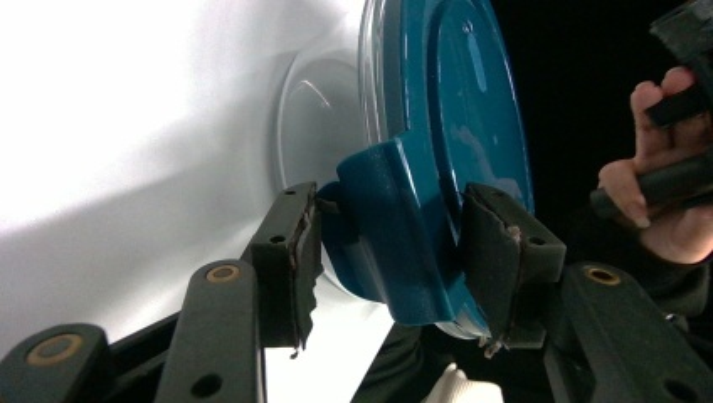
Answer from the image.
From this vantage point, how far off is the spot at pixel (412, 44)? Give it in cm.
Answer: 8.8 cm or so.
Determine whether the spot at pixel (409, 143) is located at a distance greater than 13 cm from the camera. Write 1 for yes and 0 for no.
Answer: 0
I want to know how far the spot at pixel (306, 44) is from the camera. Give it in cm.
Answer: 16.5 cm from the camera.
Which would the camera see as farther away: the spot at pixel (322, 89) or the spot at pixel (540, 261)?
Answer: The spot at pixel (322, 89), by depth.
Find the distance between the spot at pixel (414, 271) and the camera. Give it in cm.
Answer: Around 8.6 cm.
What's the range from the camera to the spot at pixel (453, 193)? Give it in cm.
Answer: Roughly 9.5 cm.
Work out how far the spot at pixel (540, 261) is from the spot at pixel (409, 143). Give it in cm.
Answer: Looks like 3.5 cm.
